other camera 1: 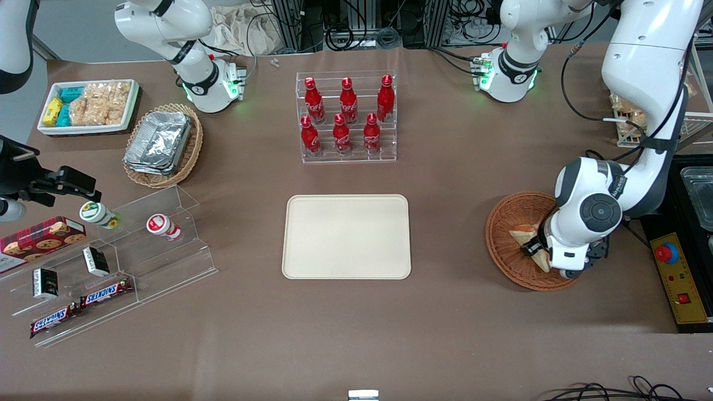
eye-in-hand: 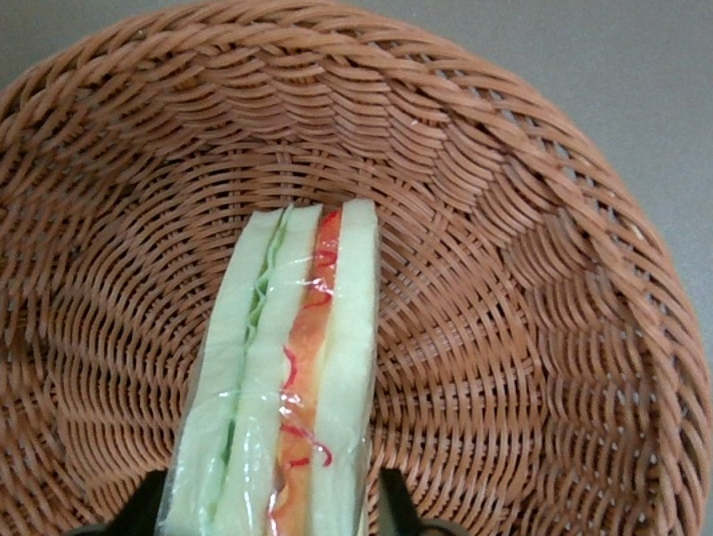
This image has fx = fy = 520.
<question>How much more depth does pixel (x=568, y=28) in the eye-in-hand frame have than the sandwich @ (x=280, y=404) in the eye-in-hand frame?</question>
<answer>63 millimetres</answer>
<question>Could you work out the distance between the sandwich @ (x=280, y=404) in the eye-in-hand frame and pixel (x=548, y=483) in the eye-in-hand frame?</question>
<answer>125 millimetres</answer>
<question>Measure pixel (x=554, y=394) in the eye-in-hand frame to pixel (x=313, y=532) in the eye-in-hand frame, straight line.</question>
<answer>114 millimetres</answer>
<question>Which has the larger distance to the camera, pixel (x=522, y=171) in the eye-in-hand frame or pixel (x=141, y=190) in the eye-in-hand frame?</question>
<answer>Pixel (x=141, y=190) in the eye-in-hand frame</answer>
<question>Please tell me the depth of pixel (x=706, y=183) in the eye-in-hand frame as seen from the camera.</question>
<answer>197 millimetres</answer>
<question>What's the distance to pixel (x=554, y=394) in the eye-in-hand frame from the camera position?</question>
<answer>197 millimetres</answer>
